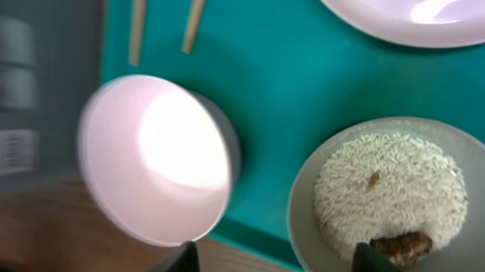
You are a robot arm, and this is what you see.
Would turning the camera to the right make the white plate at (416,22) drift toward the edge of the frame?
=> no
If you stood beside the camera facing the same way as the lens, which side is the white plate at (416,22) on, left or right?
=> right
